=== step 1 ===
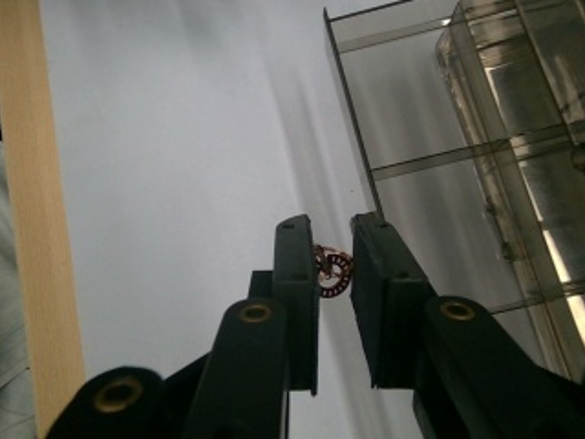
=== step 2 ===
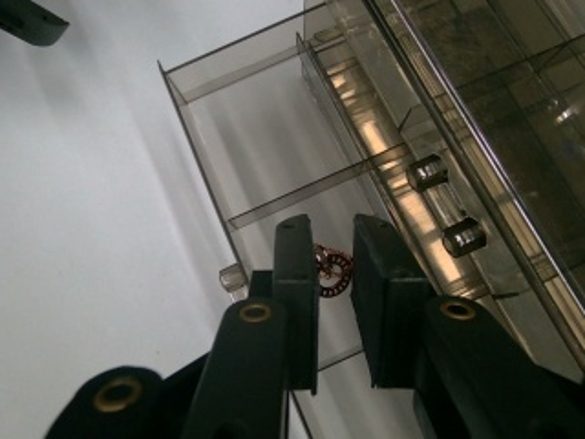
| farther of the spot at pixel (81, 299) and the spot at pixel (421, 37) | the spot at pixel (81, 299) |
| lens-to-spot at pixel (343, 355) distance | 20.4cm |
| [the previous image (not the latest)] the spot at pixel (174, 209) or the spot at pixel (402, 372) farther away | the spot at pixel (174, 209) |
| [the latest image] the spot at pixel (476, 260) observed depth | 13.8cm |
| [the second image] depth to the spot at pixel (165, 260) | 21.6cm |
